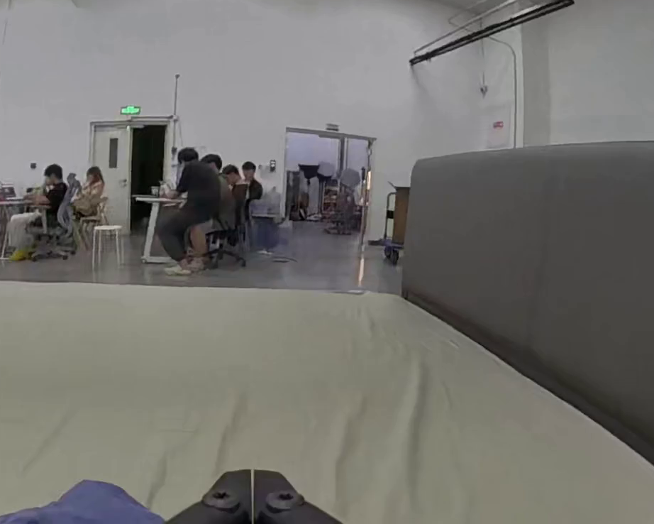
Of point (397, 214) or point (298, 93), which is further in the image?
point (298, 93)

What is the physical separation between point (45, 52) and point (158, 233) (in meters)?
5.14

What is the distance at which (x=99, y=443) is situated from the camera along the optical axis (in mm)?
435

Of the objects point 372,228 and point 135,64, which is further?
point 372,228

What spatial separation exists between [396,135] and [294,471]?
7764mm

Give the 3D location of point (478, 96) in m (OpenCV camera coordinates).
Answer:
(3.304, -3.498, 7.891)

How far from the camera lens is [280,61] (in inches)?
267.69

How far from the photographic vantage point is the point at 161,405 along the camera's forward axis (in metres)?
0.56

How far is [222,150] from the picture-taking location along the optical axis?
22.198 feet

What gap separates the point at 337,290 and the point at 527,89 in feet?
19.58

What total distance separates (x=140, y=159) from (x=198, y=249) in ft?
11.65

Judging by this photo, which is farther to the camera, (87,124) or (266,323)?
(87,124)

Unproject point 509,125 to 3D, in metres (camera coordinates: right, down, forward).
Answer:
(3.654, -2.681, 7.286)

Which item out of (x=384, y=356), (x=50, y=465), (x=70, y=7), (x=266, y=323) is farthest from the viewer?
(x=70, y=7)

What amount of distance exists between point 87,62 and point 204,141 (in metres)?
2.68

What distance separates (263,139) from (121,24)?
135.12 inches

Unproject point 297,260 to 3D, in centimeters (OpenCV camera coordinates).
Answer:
(-39.1, -2.5, 540.4)

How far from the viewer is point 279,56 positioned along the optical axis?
22.234 feet

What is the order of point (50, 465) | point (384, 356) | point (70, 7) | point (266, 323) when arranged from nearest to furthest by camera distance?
point (50, 465) → point (384, 356) → point (266, 323) → point (70, 7)

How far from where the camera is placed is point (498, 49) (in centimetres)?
729.6

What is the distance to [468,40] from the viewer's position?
5.78 metres

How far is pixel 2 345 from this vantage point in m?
0.66

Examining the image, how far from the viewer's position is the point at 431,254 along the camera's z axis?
131.3 cm
